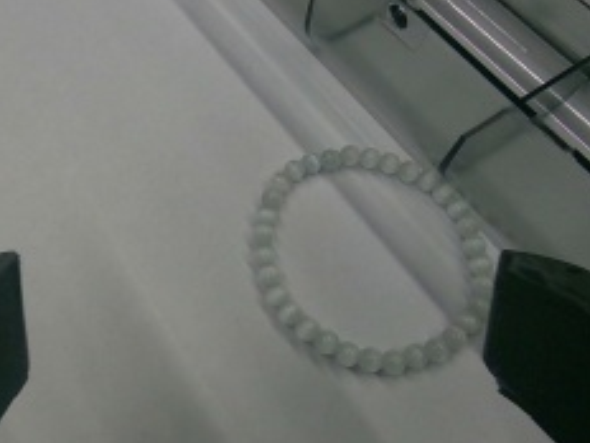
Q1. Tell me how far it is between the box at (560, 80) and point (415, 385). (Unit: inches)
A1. 3.6 inches

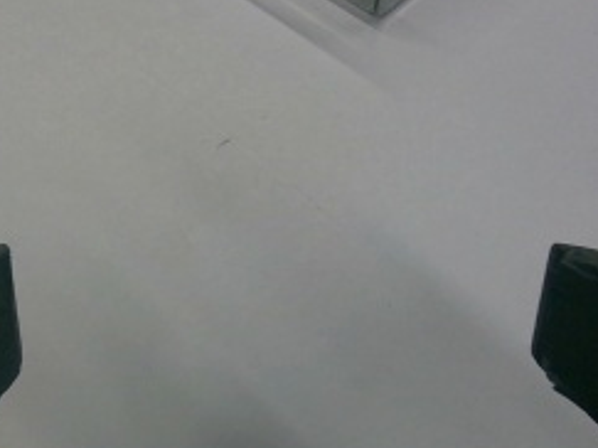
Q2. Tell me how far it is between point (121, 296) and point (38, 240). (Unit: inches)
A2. 1.4 inches

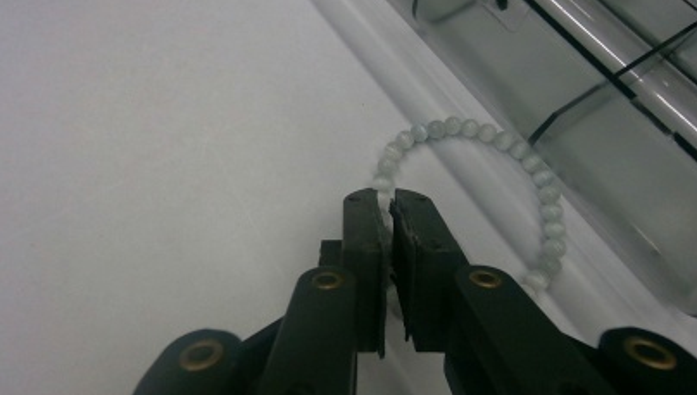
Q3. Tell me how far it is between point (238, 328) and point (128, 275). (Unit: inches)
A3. 1.5 inches

